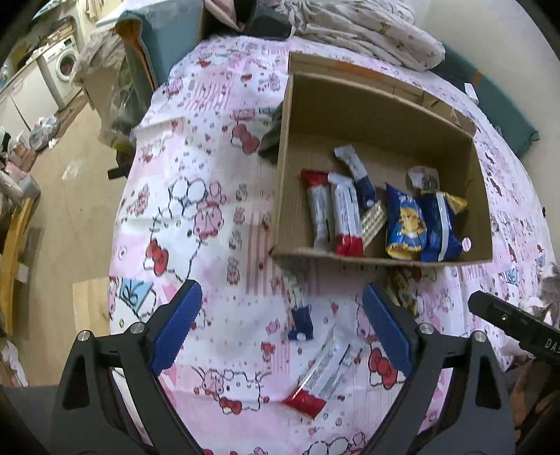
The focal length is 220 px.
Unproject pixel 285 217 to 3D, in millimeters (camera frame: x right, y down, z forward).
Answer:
(5, -9, 256)

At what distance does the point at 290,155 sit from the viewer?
27.6cm

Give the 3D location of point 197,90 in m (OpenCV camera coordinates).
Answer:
(-0.178, -0.285, 0.372)

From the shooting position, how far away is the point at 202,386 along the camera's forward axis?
0.163m

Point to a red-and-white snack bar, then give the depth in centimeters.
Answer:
(320, 376), 17.2 centimeters

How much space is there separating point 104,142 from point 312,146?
2.054 ft

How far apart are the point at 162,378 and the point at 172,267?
0.129 metres

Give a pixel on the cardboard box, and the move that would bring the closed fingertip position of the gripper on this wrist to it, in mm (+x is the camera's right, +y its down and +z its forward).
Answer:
(382, 112), offset (124, -173, 89)

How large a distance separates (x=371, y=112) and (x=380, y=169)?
0.296ft

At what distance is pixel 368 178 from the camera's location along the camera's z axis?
0.916 ft

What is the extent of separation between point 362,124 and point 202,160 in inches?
8.98

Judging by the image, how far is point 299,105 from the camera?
23.1 centimetres

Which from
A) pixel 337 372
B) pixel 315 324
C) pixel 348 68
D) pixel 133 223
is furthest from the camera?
pixel 348 68

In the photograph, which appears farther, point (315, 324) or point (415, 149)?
point (415, 149)

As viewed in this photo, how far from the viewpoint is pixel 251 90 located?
384mm

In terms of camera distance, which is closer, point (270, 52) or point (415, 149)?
point (415, 149)

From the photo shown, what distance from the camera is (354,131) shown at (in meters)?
0.267

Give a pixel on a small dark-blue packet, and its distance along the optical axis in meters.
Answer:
[301, 320], 0.207 meters

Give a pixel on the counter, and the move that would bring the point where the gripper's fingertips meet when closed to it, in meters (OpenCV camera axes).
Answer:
[217, 196], offset (-0.082, -0.071, 0.137)

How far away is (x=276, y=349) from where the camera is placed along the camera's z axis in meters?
0.195

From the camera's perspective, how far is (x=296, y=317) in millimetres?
208
